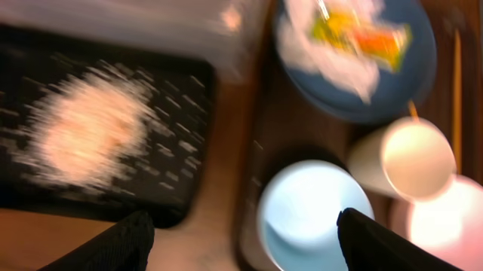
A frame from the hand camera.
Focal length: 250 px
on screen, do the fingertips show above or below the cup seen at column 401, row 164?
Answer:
below
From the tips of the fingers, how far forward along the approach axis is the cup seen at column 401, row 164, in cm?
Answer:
16.1 centimeters
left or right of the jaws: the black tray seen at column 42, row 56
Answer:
left
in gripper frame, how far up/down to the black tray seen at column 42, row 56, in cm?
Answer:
2.9 centimeters up
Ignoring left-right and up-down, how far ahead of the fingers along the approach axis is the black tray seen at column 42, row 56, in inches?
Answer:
9.3 inches
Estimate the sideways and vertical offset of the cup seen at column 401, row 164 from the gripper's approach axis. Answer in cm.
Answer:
17.8 centimeters to the right and 7.7 centimeters down
